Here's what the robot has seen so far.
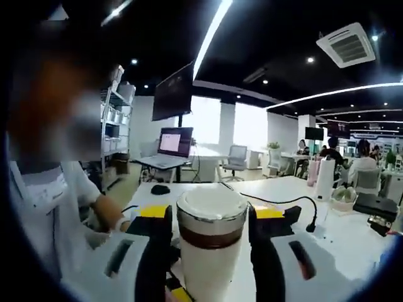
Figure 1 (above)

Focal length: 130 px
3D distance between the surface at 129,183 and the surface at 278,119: 5.56 meters.
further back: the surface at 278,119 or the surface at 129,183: The surface at 278,119.
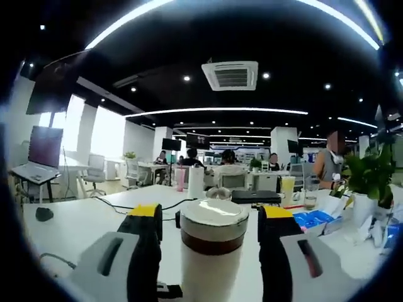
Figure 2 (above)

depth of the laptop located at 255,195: 0.79 meters.
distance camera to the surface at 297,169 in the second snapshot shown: 2.36 meters.
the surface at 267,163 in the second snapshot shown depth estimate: 2.98 meters.
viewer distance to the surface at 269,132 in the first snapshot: 4.84 meters.
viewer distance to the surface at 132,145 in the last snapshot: 4.85 meters.
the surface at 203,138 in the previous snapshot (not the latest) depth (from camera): 4.58 meters.
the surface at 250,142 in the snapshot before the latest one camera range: 4.95 meters.
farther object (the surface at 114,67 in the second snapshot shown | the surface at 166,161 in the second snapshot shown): The surface at 166,161 in the second snapshot shown.
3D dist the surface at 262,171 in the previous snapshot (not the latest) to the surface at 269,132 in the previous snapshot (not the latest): 1.82 meters.
